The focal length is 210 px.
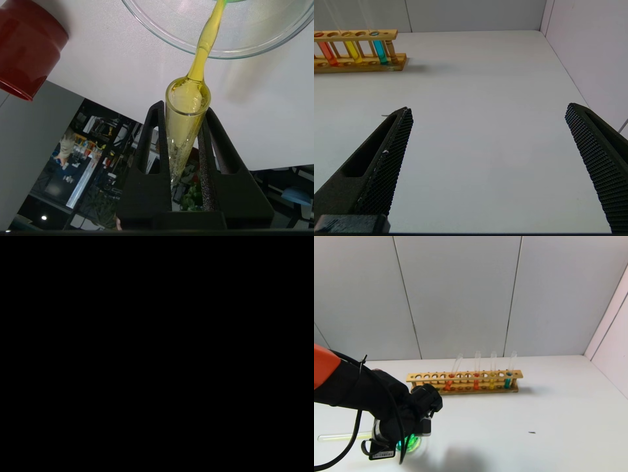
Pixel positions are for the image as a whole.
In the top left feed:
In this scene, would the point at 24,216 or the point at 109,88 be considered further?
the point at 24,216

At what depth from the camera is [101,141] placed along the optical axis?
2117 mm

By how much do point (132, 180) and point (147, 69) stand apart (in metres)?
0.192

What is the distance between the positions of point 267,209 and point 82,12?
225mm

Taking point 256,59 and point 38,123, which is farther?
point 38,123

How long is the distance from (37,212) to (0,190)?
4161 mm

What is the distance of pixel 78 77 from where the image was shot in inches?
16.05

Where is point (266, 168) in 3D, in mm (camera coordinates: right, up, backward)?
(209, -97, -396)

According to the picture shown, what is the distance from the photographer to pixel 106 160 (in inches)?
90.72

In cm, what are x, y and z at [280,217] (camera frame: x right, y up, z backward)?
(116.7, -93.4, -194.7)

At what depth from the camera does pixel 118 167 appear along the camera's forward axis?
2.837 meters

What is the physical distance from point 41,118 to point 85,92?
0.323m

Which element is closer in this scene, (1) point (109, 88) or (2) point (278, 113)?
(2) point (278, 113)

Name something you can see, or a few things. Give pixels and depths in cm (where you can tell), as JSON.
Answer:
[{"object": "yellow stream", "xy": [207, 39]}, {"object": "beaker", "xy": [181, 48]}, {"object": "tube", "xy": [187, 131]}, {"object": "dark red cup", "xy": [12, 48], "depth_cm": 21.0}]

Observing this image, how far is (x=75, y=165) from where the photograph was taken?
12.873 feet

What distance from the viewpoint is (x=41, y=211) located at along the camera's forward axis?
407.3cm

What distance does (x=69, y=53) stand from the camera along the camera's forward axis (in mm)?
317

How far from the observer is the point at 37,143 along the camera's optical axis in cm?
75.4
